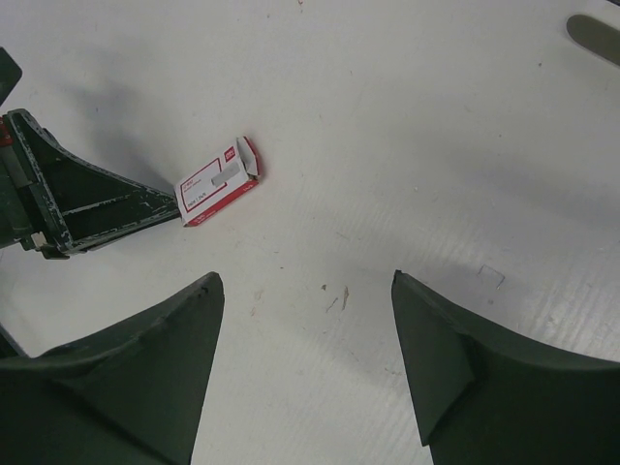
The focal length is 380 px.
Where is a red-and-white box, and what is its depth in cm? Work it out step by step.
Pixel: (231, 171)
Endpoints: (179, 207), (258, 154)
Span in pixels = √((258 - 179)² + (207 - 154)²) = 95 px
True span ≈ 7.5 cm
Distance from the camera = focal length × true span / span in pixels = 380 × 7.5 / 95 = 30.0 cm
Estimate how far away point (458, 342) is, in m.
0.085
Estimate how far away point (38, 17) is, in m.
0.440
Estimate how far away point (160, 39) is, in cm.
34.2
